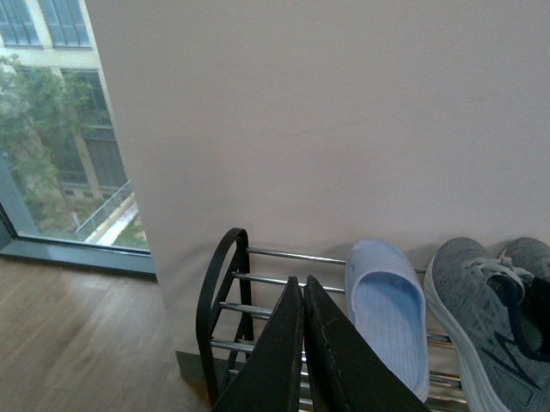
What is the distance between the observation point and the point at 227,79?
448 mm

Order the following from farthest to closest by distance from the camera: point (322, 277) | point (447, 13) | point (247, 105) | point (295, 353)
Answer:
point (322, 277) > point (247, 105) > point (447, 13) > point (295, 353)

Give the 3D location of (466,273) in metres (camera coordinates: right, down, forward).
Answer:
(0.224, 0.074, 0.398)

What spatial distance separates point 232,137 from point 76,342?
908 millimetres

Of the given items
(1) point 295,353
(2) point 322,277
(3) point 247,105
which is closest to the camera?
(1) point 295,353

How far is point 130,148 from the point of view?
0.530 m

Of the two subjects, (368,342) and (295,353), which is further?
(368,342)

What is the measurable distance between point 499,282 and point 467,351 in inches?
3.12

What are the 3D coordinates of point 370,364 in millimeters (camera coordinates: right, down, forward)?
(18, 30, 66)

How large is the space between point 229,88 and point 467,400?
0.454m

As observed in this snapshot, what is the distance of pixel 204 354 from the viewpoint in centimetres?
41.9

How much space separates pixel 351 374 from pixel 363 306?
0.380 meters

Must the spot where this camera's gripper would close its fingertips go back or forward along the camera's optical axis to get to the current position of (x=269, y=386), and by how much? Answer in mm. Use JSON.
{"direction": "back", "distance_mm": 40}

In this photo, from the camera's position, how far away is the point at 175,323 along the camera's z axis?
29.74 inches

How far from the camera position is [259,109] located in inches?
18.18

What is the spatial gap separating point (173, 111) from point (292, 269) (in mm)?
319

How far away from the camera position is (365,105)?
0.436 m

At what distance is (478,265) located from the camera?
0.388 m

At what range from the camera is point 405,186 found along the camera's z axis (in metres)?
0.483

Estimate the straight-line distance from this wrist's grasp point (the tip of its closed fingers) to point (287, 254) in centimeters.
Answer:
44.9

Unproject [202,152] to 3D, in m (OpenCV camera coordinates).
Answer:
(-0.109, -0.086, 0.511)

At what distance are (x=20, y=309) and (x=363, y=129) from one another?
1261mm

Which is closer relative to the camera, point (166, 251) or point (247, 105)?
point (247, 105)

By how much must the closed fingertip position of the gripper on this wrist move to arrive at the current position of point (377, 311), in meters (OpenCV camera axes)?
(0.118, 0.102, 0.320)

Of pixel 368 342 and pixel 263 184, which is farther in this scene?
pixel 263 184

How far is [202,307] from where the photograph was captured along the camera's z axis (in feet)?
1.284

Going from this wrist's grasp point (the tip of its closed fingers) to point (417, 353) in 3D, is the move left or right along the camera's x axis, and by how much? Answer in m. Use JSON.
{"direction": "right", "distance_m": 0.148}
